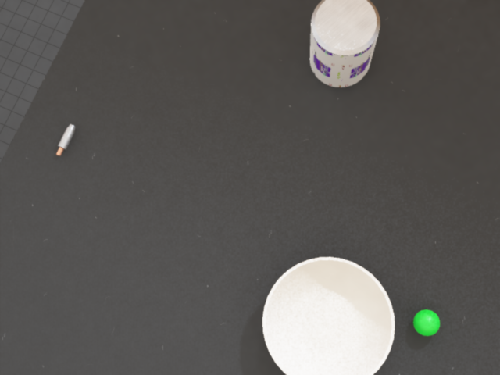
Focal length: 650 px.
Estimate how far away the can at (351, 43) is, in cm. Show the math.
Actual size ~ 7.2 cm
Endpoints: (310, 43), (375, 43)
Size in the image = 375 - 310 = 65 px
Depth = focal length * actual size / size in the image = 650 * 7.2 / 65 = 72.0 cm
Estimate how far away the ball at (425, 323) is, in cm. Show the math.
Actual size ~ 2.8 cm
Endpoints: (413, 323), (439, 323)
Size in the image = 439 - 413 = 26 px
Depth = focal length * actual size / size in the image = 650 * 2.8 / 26 = 70.0 cm
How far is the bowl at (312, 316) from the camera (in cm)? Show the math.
Actual size ~ 14.1 cm
Endpoints: (263, 316), (393, 316)
Size in the image = 393 - 263 = 130 px
Depth = focal length * actual size / size in the image = 650 * 14.1 / 130 = 70.5 cm
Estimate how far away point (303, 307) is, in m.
0.75
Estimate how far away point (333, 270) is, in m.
0.73
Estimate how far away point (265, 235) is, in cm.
77.1
